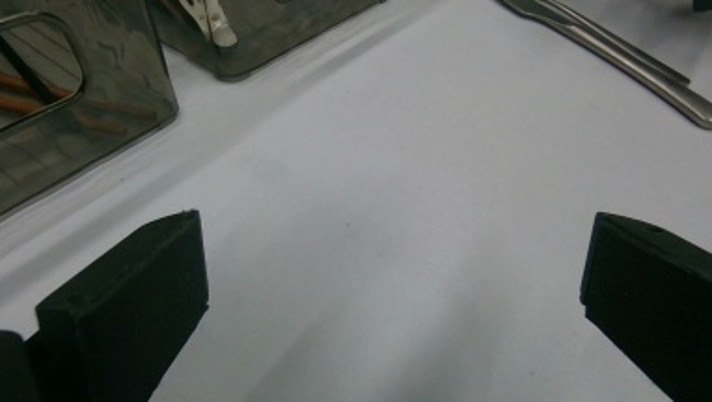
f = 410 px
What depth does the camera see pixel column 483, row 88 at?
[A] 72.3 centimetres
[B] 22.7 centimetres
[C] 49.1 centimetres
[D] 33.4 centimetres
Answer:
B
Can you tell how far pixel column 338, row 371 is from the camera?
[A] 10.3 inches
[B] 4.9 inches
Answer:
B
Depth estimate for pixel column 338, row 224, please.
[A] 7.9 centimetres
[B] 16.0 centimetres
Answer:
B
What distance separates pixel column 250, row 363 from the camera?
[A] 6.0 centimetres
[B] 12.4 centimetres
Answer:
B
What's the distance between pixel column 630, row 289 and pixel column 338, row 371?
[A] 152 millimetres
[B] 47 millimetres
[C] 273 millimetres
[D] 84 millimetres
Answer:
D
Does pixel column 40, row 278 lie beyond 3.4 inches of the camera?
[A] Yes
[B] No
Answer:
A
